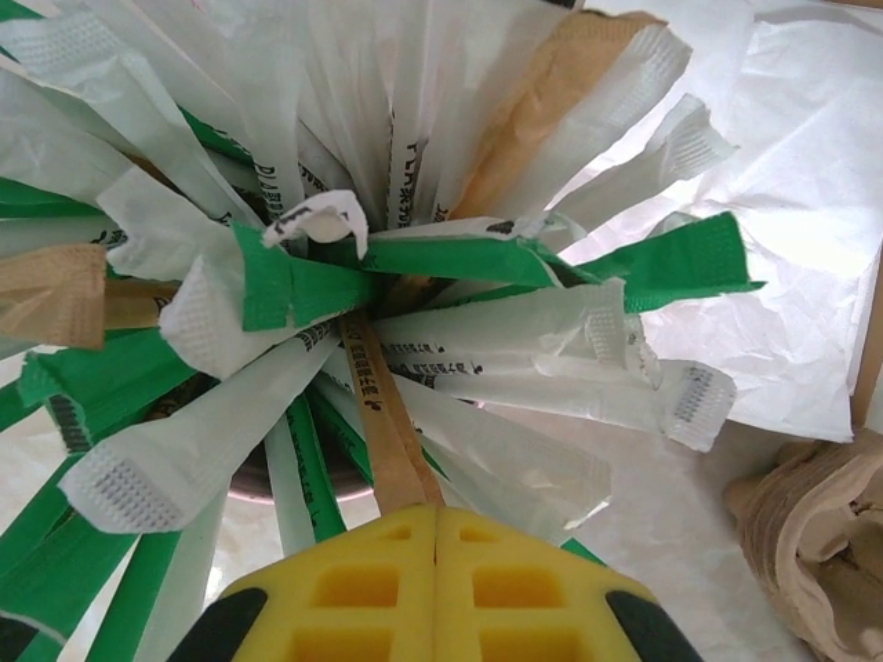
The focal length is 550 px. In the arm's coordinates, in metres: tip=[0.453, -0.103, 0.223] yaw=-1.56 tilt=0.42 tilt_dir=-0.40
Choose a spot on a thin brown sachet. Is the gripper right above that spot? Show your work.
Thin brown sachet: at (387, 414)
Where the gripper would land: (419, 489)
Offset right in the image ≈ -0.007 m
Offset up in the image ≈ 0.016 m
Image right, in the arm's axes = (cos(yaw), sin(yaw)) = (cos(-1.56), sin(-1.56)) = (0.011, -1.000)
Image up, in the arm's axes = (-sin(yaw), cos(yaw)) = (1.000, 0.011)
Move = offset right × image right + offset up × image up = -0.007 × (0.011, -1.000) + 0.016 × (1.000, 0.011) = (0.016, 0.007) m
Target = tip + move = (0.453, -0.103) + (0.016, 0.007) = (0.469, -0.096) m
Length of the move = √(0.016² + 0.007²) = 0.017 m
Lined up (within 0.02 m)? 0.017 < 0.02, so yes
